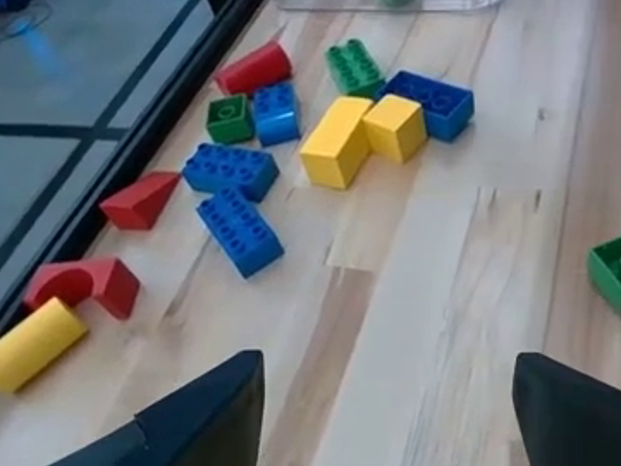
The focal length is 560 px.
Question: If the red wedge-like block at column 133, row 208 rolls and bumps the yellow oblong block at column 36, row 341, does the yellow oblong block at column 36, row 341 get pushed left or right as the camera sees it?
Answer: Left

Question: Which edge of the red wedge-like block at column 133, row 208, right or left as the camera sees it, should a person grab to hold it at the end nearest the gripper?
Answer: Right

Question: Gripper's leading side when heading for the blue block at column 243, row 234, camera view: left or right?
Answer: Left

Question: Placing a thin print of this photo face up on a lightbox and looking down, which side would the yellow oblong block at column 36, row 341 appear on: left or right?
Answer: Left

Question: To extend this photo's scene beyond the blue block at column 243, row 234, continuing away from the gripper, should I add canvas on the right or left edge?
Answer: Left

